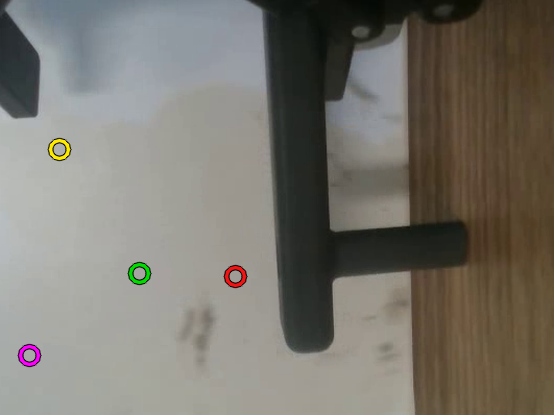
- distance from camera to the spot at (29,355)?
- 24.7 centimeters
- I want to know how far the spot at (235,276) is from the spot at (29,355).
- 8.3 centimeters
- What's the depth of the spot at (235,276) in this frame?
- 25.0 centimeters
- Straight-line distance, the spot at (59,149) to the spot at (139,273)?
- 5.5 centimeters
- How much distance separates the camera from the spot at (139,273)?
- 24.5 centimeters
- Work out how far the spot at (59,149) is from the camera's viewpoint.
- 23.2 centimeters
